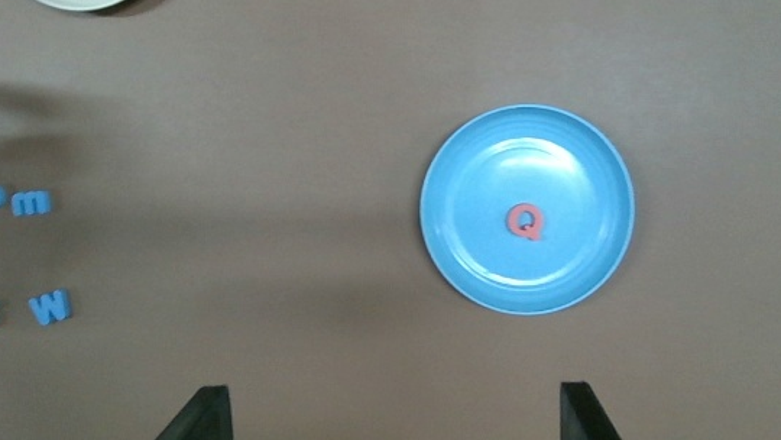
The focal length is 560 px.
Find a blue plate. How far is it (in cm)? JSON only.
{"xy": [460, 259], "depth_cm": 54.4}
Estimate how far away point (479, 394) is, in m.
0.56
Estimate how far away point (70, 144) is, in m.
0.58
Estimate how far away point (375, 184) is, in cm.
55.6
